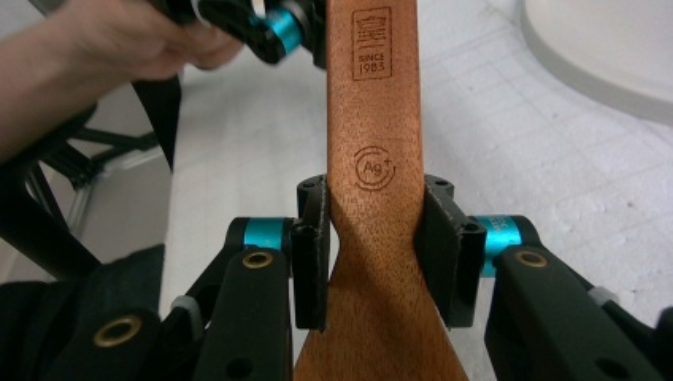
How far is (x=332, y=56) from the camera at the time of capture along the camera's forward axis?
98 millimetres

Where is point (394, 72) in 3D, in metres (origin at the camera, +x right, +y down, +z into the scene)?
(0.015, -0.030, 0.087)

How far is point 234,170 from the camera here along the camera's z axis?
0.717 ft

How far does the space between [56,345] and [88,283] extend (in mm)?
61

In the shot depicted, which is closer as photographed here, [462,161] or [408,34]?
[408,34]

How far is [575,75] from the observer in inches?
6.71

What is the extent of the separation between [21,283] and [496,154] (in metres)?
0.396

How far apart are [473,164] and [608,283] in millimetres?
71

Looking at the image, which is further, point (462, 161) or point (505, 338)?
point (462, 161)

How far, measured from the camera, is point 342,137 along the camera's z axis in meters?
0.088

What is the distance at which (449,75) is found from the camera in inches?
8.16

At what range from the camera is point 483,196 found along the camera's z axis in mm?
156

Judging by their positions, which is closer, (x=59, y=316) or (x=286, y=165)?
(x=286, y=165)

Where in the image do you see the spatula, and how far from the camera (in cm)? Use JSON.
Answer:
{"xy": [373, 96], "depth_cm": 8.8}

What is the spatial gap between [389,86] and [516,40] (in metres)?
0.166

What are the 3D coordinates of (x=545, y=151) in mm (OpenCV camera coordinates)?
(97, -18, 159)

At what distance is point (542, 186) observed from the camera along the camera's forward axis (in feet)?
0.492

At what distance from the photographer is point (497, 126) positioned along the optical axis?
0.175 m
